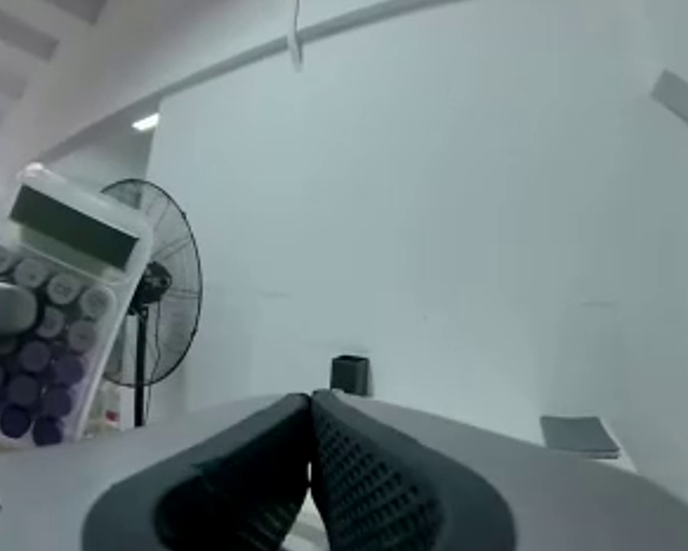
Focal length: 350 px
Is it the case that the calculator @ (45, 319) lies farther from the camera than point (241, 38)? no
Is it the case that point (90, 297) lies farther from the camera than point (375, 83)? no
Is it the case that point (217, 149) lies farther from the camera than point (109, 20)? no
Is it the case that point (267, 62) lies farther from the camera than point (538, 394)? yes
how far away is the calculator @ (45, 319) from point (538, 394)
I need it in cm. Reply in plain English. In the real scene, point (538, 394) and the calculator @ (45, 319) are separated by 110 centimetres, point to point.
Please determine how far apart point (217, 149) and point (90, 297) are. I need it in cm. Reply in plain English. The straight-line distance between point (217, 149) and point (90, 297) is 160 centimetres.
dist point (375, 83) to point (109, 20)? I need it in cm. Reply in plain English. Point (109, 20) lies at a distance from point (375, 83) of about 317 centimetres.
